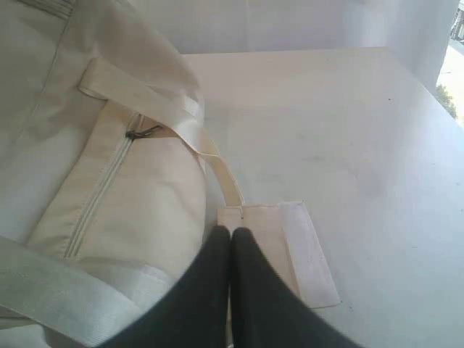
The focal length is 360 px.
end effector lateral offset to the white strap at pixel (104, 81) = 0.119 m to the left
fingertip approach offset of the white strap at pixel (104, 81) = 0.251 m
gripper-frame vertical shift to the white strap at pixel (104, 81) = 0.021 m up
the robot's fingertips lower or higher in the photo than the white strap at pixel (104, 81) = lower
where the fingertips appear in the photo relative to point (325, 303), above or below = above
